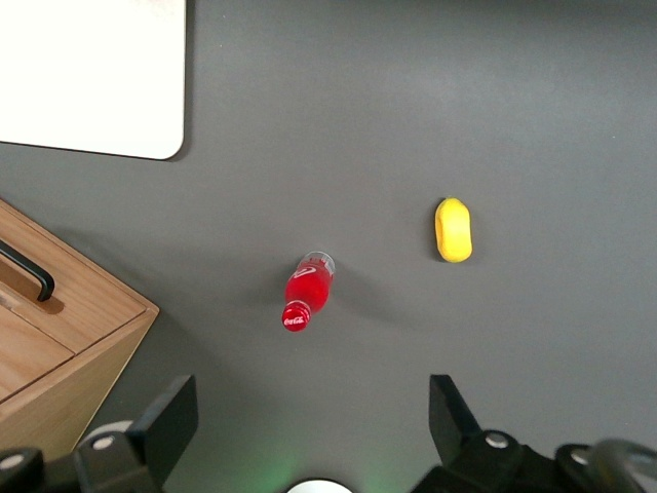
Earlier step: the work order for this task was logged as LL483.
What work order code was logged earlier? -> LL483
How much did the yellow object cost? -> I can't tell its price from the photo.
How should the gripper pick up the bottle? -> Grip gently around its middle.
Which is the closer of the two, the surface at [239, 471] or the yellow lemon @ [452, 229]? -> The yellow lemon @ [452, 229]
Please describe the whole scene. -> A red bottle with a white logo and a rounded yellow object sit apart on a plain grey surface. A wooden cabinet with a black handle is on the left, and part of a white panel with a rounded corner is at the top left. Dark gripper parts show along the bottom edge.
